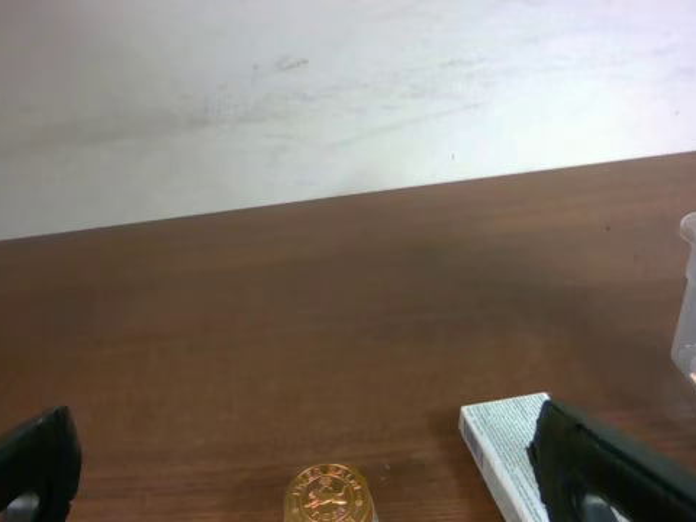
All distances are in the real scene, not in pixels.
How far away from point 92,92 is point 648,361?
0.608 meters

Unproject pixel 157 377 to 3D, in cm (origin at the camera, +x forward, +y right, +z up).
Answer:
(35.7, -15.0, -9.1)

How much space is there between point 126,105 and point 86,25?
9.2 centimetres

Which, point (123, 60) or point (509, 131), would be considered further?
point (509, 131)

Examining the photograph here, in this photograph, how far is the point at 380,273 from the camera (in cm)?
45.2

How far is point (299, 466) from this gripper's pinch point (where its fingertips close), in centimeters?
20.6

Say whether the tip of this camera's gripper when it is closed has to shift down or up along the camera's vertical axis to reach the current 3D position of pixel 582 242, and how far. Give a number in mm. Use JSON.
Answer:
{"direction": "up", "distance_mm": 51}

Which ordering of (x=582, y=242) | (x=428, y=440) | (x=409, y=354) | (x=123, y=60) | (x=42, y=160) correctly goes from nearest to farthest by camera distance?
1. (x=428, y=440)
2. (x=409, y=354)
3. (x=582, y=242)
4. (x=123, y=60)
5. (x=42, y=160)

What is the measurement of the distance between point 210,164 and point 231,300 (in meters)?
0.228

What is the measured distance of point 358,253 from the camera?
1.603 feet

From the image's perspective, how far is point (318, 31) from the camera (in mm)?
519

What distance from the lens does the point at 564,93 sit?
1.866 feet

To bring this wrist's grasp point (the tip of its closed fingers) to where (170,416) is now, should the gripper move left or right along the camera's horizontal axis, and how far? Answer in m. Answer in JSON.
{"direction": "left", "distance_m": 0.116}

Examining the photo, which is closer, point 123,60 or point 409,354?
point 409,354

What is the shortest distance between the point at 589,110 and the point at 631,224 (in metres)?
0.175

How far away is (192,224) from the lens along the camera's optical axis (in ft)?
1.959

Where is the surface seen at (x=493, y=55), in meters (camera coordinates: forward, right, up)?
(0.543, 0.163, 0.232)

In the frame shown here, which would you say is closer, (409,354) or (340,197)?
(409,354)

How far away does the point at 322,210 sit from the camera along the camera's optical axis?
0.587m

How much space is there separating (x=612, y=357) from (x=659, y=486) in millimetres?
300

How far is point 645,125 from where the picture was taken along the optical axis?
1.946 feet

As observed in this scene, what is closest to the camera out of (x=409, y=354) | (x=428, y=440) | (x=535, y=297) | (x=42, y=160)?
(x=428, y=440)

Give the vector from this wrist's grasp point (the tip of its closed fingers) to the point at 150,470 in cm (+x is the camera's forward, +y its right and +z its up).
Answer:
(18.9, -11.6, -9.7)

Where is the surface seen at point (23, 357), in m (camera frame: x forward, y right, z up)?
(0.393, -0.288, -0.086)

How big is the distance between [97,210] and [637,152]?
701mm

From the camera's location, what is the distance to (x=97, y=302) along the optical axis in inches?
18.15

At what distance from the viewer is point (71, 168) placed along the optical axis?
0.582m
